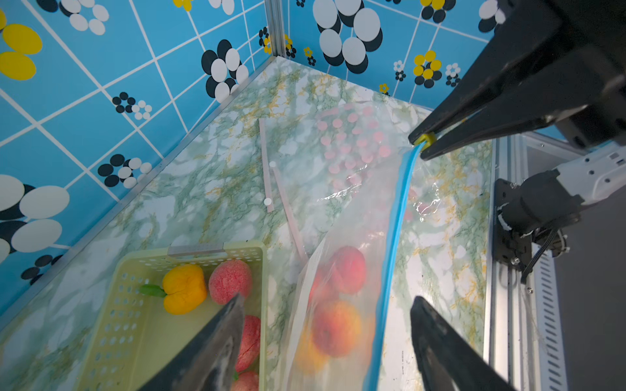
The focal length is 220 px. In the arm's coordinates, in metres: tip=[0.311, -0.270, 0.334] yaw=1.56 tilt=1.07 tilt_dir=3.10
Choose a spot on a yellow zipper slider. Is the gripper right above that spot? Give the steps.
Yellow zipper slider: pixel (426, 139)
Going straight down, the gripper lands at: (313, 333)
Error right in the image ≈ 0.065 m
Error up in the image ≈ 0.088 m
Image right, in the arm's axes = (cos(yaw), sin(yaw)) = (cos(1.56), sin(1.56)) = (0.011, 1.000)
Image up, in the arm's axes = (-sin(yaw), cos(yaw)) = (-1.000, 0.011)
Move = error right × image right + error up × image up = 0.065 × (0.011, 1.000) + 0.088 × (-1.000, 0.011) = (-0.087, 0.066) m
New position = tip + move = (0.311, -0.270) + (-0.087, 0.066) = (0.224, -0.204) m
Distance to move = √((-0.087)² + 0.066²) = 0.109 m
Lined up (within 0.02 m)? 0.109 ≥ 0.02, so no
